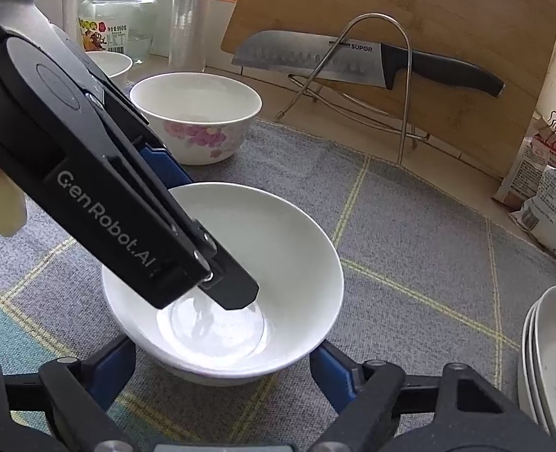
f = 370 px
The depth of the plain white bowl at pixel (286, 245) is 179 millimeters.
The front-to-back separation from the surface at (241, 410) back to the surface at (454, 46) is 159 millimeters.
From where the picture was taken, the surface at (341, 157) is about 372 millimeters away.
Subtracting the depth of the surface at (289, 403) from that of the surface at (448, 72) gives 146 millimeters.
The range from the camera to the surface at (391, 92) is 358 millimeters.
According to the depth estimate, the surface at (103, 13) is 397 millimeters from the camera.
